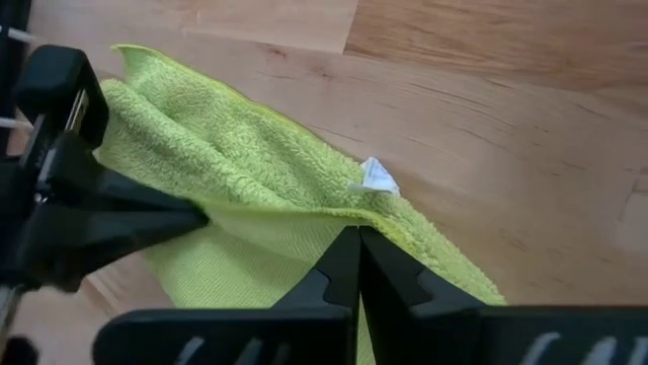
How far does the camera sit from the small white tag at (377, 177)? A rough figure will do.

0.14 m.

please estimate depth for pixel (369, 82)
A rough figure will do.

0.15 m.

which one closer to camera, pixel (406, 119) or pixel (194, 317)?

Pixel (194, 317).

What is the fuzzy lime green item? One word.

towel

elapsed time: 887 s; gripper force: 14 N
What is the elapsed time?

887 s

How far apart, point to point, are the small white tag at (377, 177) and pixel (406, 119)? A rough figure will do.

0.03 m.

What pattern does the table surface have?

wood grain

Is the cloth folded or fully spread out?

folded

